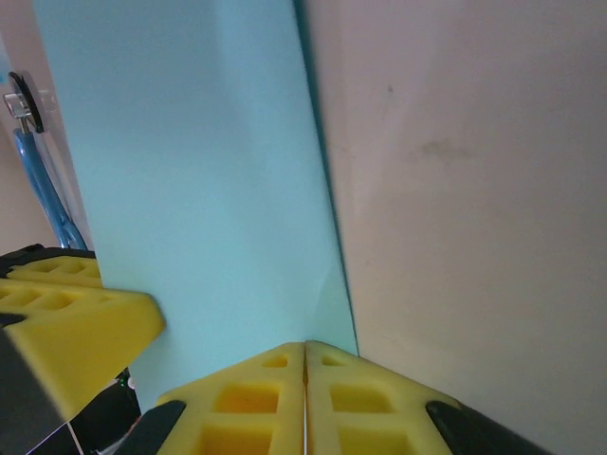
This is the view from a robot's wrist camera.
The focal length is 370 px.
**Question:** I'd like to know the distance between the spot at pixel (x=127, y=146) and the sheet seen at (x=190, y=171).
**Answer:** About 23 mm, straight-line.

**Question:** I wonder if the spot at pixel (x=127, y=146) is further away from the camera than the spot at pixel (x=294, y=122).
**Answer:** yes

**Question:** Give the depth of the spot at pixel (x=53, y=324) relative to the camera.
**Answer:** Approximately 107 mm.

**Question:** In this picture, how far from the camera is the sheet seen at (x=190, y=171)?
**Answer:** 93 mm from the camera.

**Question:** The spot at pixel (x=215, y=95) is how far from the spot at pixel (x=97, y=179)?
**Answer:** Around 58 mm, point to point.

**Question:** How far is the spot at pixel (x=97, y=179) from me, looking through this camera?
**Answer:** The depth is 112 mm.

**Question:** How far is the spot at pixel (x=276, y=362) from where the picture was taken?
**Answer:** The spot at pixel (x=276, y=362) sits about 81 mm away.

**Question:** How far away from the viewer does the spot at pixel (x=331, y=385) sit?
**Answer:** It's 70 mm away.

